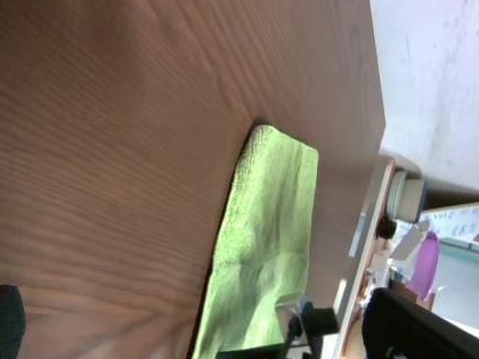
Forward distance along the gripper's pointing direction, fingertips to the lime yellow-green soft microfibre cloth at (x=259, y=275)? No need to be exact. Say it as you would aloud.
=> two hundred eighty-one millimetres
I need to center on the lime yellow-green soft microfibre cloth. Shift left or right?
=> right
